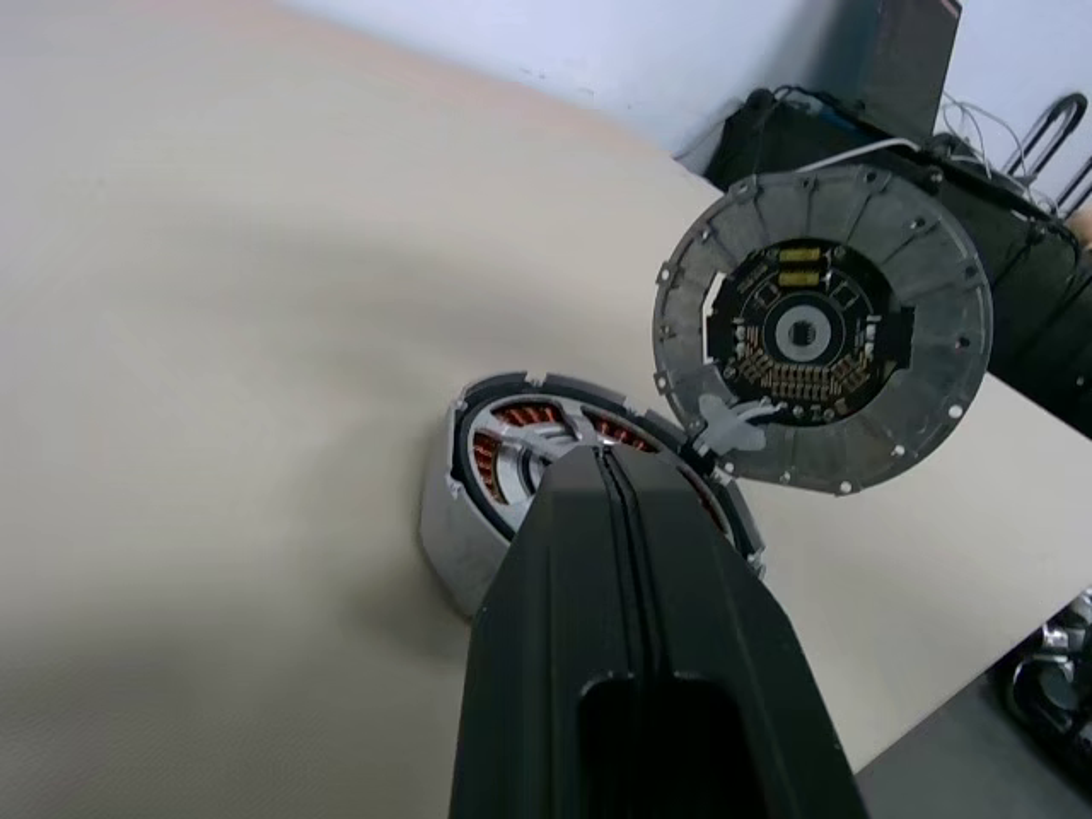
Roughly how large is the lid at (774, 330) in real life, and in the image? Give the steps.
Actual span ≈ 7.8 cm
Opposite edges: (654, 330), (990, 330)
Span in the image = 990 - 654 = 336 px
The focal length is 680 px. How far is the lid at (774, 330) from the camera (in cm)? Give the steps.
Depth = focal length × actual span / span in the image = 680 × 7.8 / 336 = 15.8 cm
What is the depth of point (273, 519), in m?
0.161
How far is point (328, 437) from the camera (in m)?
0.189
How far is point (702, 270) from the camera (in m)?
0.172
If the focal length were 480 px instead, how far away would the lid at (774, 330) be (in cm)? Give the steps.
Depth = focal length × actual span / span in the image = 480 × 7.8 / 336 = 11.1 cm
